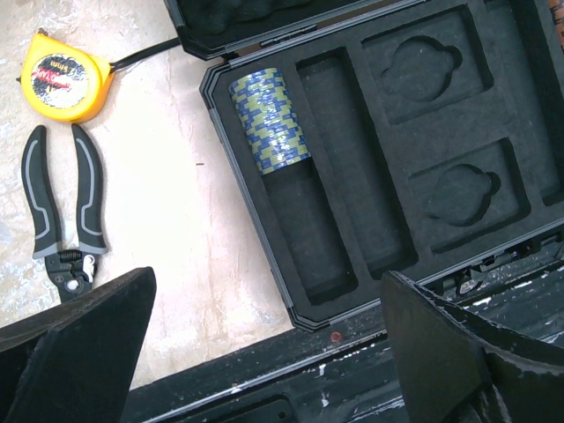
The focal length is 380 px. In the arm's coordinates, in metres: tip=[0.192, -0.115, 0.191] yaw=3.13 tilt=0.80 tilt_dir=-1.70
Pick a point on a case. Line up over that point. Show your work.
Case: at (474, 136)
Where the gripper would land: (250, 230)
Error right in the picture ~ 0.172 m
Error up in the picture ~ 0.078 m
Picture right, in the arm's axes = (cos(yaw), sin(yaw)) = (cos(3.13), sin(3.13)) = (-1.000, 0.012)
Picture up, in the arm's axes = (-sin(yaw), cos(yaw)) = (-0.012, -1.000)
Move = error right * picture right + error up * picture up = 0.172 * (-1.000, 0.012) + 0.078 * (-0.012, -1.000) = (-0.173, -0.076) m
New position = tip + move = (0.192, -0.115) + (-0.173, -0.076) = (0.019, -0.191) m
Distance to move = sqrt((-0.173)**2 + (-0.076)**2) = 0.189 m
Lined up before the move (within 0.02 m)? 0.189 >= 0.02, so no
